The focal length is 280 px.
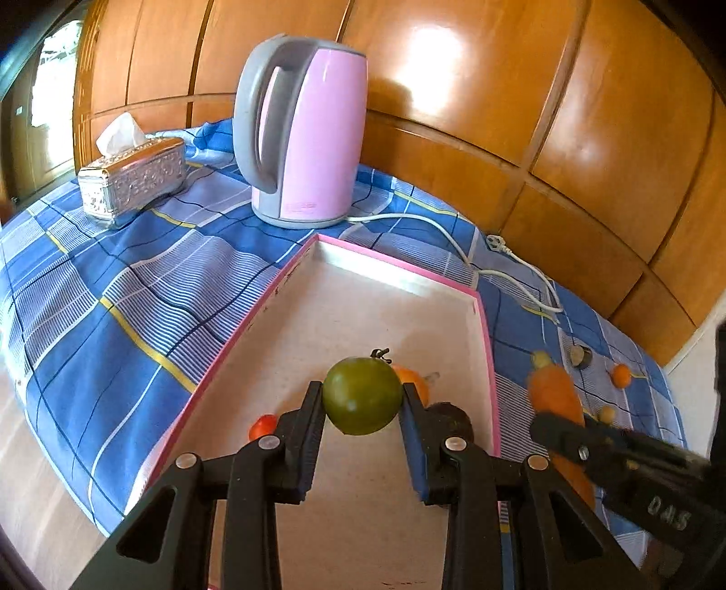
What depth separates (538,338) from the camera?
0.316 meters

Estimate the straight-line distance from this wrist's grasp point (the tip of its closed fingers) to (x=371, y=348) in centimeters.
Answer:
9.9

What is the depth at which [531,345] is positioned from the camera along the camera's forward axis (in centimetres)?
30.1

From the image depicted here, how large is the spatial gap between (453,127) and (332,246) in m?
0.328

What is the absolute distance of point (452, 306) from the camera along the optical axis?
0.953 feet

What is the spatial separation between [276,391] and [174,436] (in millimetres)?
79

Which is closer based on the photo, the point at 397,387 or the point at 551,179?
the point at 397,387

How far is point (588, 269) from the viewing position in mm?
435

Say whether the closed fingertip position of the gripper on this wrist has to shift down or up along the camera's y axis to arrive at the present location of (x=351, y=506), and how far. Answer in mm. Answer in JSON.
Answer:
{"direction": "down", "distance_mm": 77}

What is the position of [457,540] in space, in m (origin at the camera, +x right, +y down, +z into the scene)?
(0.021, 0.050, 0.044)

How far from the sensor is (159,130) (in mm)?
499

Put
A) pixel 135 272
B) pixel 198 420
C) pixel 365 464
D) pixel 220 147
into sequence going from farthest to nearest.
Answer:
pixel 220 147 > pixel 135 272 > pixel 365 464 > pixel 198 420

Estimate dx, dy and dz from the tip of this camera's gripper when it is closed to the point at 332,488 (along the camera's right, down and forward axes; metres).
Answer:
(-0.016, 0.067, 0.012)

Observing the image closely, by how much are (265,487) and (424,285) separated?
0.257m

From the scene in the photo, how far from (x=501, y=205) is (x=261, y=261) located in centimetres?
42.6

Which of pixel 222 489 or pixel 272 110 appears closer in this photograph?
pixel 222 489

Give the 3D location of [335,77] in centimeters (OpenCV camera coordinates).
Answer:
(-2.7, -25.7, 21.7)

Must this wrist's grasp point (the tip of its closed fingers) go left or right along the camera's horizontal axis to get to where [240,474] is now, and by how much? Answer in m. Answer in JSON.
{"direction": "left", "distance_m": 0.033}

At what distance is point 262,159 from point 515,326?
36.4 cm

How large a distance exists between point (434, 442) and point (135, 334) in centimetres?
23.0

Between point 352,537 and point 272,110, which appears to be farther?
point 272,110

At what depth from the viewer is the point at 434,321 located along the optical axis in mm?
271

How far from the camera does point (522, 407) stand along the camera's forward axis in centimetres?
23.0

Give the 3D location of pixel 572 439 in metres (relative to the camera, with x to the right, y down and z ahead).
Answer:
(0.101, 0.059, 0.094)

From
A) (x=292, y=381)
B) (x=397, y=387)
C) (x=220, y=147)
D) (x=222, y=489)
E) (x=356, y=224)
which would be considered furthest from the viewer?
(x=220, y=147)

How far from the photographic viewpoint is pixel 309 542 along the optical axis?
115 millimetres

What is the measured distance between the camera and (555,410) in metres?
0.117
